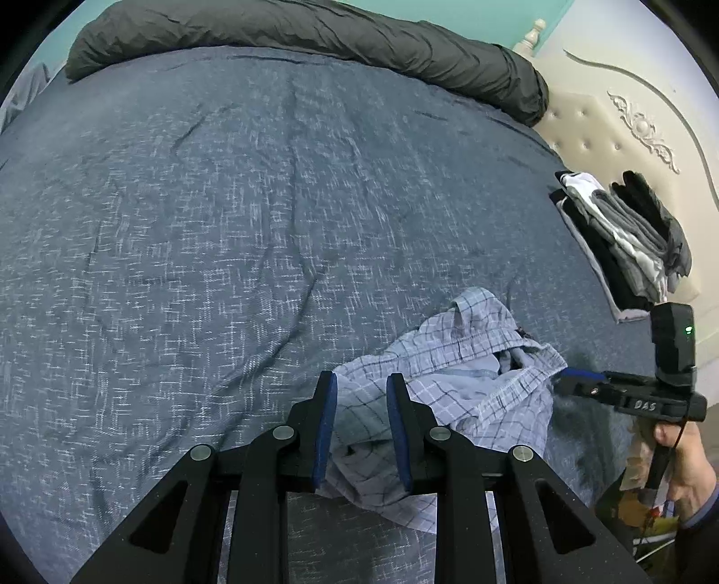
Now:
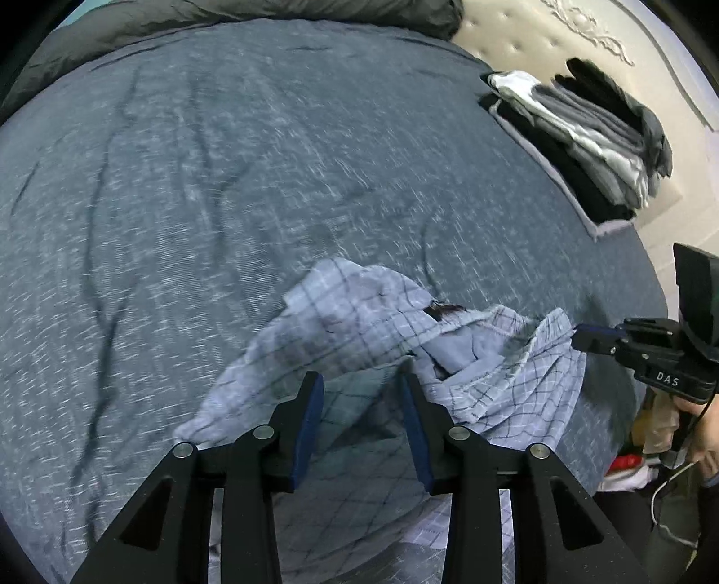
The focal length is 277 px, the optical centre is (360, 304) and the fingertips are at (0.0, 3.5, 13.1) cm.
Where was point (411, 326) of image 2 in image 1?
[510, 335]
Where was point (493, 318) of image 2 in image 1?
[545, 348]
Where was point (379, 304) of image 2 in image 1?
[497, 318]
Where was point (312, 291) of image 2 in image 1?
[469, 300]
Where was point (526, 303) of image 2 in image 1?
[563, 350]
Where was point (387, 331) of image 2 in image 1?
[499, 334]
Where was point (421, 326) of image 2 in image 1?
[514, 337]
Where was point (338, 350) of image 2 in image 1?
[473, 337]
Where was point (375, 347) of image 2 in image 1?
[493, 340]
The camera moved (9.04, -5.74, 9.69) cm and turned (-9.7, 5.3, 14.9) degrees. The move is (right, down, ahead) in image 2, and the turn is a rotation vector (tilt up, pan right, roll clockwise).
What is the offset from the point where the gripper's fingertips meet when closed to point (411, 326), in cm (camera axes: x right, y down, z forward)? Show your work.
Same point in image 1: (510, 335)
Lens distortion: noticeable, but triangulation still works here
Corrected for the turn = (510, 335) rotated by (9.7, -5.3, -14.9) degrees = (476, 253)
Shift in y = 253 − 326 = -73 px
Pixels from centre = 253 − 304 = -51 px
Depth = (focal length × move down − pixels from centre × move ahead) / shift = (277 × (-5.74) − (-51) × 9.69) / (-73) = (-1589.98 − (-494.19)) / (-73) = -1095.79 / (-73) = 15.0 cm
Right of the camera = (x − centre x) × depth / focal length = (411 − 360) × 15.0 / 277 = 2.8 cm
Down from the camera = (y − centre y) × depth / focal length = (326 − 304) × 15.0 / 277 = 1.2 cm
Offset = (right, down, depth) − fingertips = (2.8, 1.2, 15.0) − (0.0, 3.5, 13.1) = (2.8, -2.3, 1.9) cm
Between the fingers? no
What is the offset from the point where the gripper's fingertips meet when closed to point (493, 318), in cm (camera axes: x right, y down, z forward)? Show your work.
Same point in image 1: (545, 348)
Lens distortion: noticeable, but triangulation still works here
Corrected for the turn = (545, 348) rotated by (9.7, -5.3, -14.9) degrees = (509, 257)
Shift in y = 257 − 318 = -61 px
Pixels from centre = 257 − 304 = -47 px
Depth = (focal length × move down − pixels from centre × move ahead) / shift = (277 × (-5.74) − (-47) × 9.69) / (-61) = (-1589.98 − (-455.43)) / (-61) = -1134.55 / (-61) = 18.6 cm
Right of the camera ≈ 9.7 cm
Down from the camera ≈ 1.0 cm
Offset = (right, down, depth) − fingertips = (9.7, 1.0, 18.6) − (0.0, 3.5, 13.1) = (9.7, -2.5, 5.5) cm
Between the fingers? no
